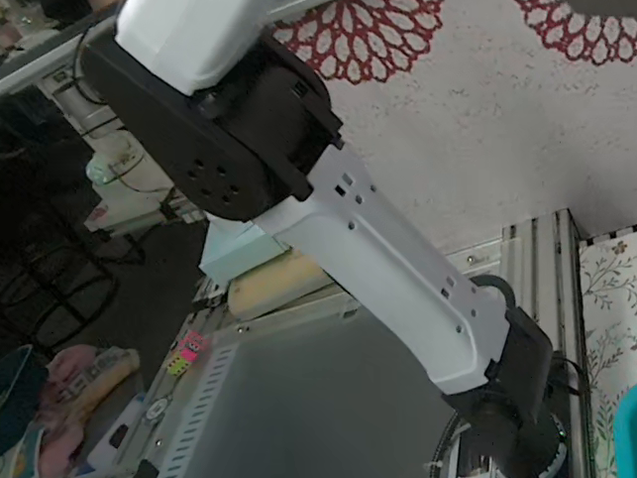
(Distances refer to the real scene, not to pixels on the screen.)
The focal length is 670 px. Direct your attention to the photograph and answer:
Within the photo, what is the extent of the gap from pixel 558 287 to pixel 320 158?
1.270 ft

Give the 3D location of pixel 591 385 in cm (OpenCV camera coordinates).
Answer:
(26.4, 13.7, 62.2)

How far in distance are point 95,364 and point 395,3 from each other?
3.890 feet

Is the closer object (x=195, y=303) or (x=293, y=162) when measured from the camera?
(x=293, y=162)

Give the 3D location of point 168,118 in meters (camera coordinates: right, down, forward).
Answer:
(-0.076, -0.065, 0.413)

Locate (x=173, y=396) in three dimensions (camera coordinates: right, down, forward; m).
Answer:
(-0.166, 0.183, 1.003)

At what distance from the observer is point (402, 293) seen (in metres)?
0.50

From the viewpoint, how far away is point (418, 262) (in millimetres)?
499

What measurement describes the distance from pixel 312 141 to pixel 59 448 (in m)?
1.14

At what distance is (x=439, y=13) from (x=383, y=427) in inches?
16.34

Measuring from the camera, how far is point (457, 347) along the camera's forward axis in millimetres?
504

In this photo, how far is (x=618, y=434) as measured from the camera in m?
0.45

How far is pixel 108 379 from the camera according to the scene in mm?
1601

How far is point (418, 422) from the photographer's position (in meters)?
0.72

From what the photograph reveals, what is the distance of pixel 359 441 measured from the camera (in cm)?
75.4

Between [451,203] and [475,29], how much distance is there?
0.765 feet

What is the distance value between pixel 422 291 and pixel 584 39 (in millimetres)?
353

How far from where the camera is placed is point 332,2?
2.367ft

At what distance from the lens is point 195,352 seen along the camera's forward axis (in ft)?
3.40
